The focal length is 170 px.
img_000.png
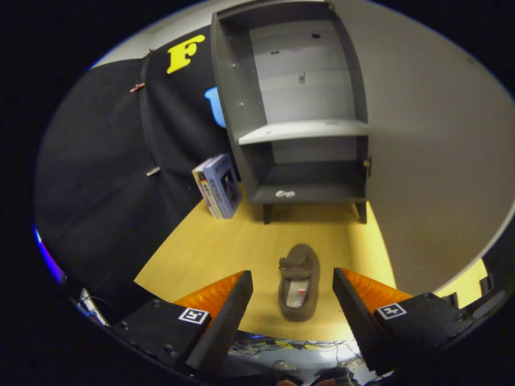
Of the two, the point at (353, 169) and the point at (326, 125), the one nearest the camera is the point at (326, 125).
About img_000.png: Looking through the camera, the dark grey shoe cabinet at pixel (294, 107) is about 22.6 inches away.
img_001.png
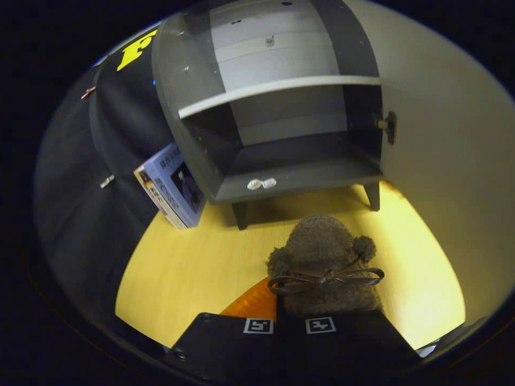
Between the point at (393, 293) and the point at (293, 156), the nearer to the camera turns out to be the point at (393, 293).
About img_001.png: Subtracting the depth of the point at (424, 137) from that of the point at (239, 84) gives 12.5 inches.
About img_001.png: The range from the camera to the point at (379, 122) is 7.6 inches.
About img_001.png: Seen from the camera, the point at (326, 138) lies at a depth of 17.6 inches.
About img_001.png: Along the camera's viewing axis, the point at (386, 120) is 7.1 inches out.
